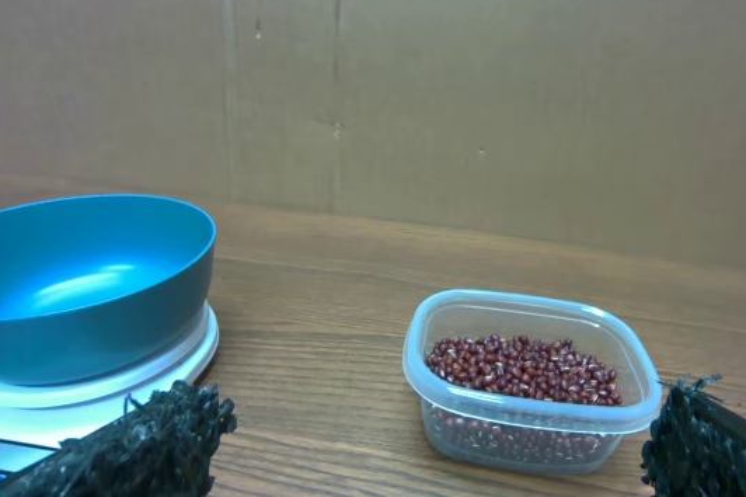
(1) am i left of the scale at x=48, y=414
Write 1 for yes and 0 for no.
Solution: 0
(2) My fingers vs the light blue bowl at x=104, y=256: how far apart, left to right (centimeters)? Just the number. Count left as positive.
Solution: +27.2
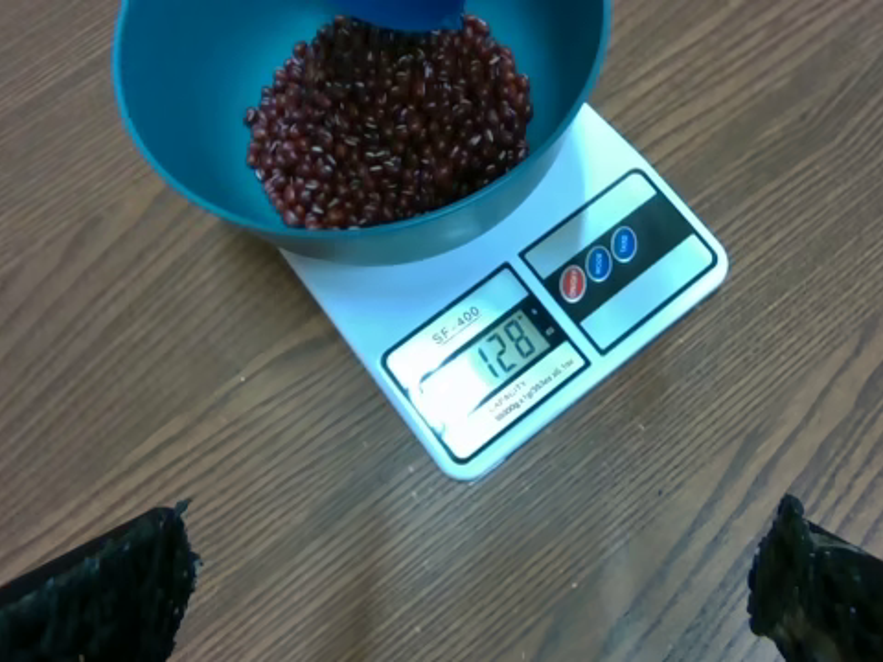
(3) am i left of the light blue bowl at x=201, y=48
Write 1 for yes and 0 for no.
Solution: 0
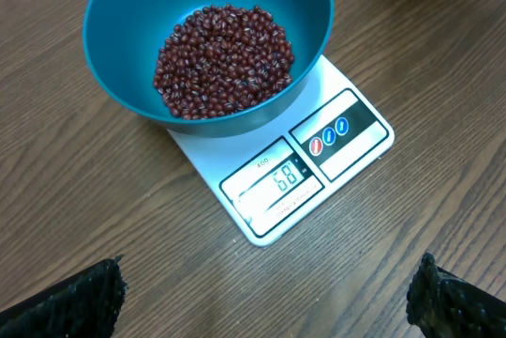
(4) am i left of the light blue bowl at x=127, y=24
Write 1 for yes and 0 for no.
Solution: 0
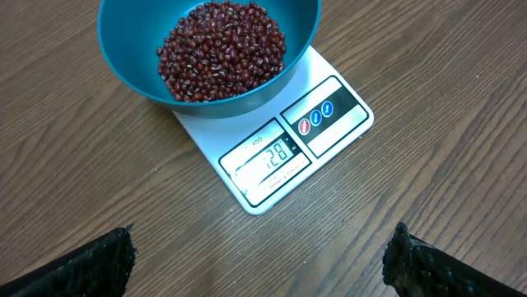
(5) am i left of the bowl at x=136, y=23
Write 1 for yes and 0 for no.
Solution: 0
